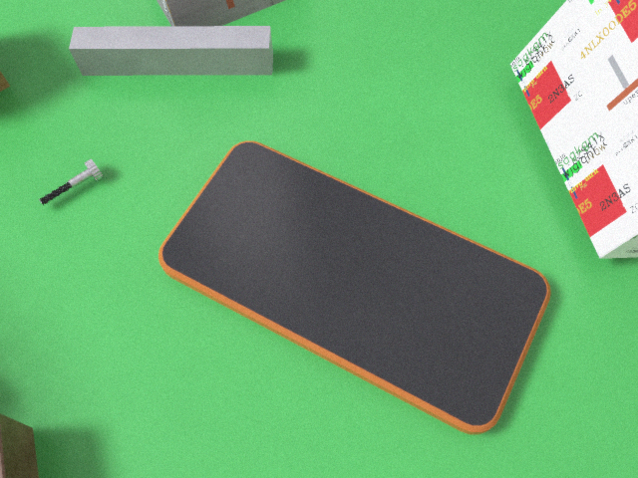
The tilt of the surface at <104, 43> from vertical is 89 deg.
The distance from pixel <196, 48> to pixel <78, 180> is 3.2 inches.
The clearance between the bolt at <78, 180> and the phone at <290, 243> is 1.7 inches.
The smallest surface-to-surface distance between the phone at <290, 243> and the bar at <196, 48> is 1.7 inches.
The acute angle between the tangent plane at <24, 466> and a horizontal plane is 90 deg.
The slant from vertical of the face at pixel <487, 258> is 90 deg.
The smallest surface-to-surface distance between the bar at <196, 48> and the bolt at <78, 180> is 2.1 inches.
